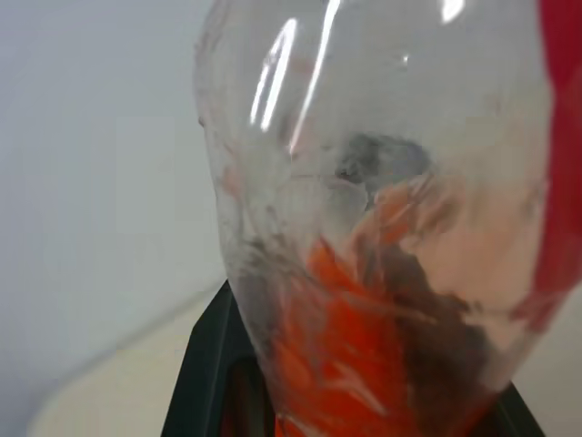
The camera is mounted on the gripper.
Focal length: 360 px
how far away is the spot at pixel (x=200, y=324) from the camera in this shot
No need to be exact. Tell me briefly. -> Approximately 0.08 m.
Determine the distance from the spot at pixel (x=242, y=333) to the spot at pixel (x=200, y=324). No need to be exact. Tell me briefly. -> About 0.01 m, straight-line.
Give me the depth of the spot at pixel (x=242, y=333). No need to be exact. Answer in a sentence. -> The depth is 0.07 m.
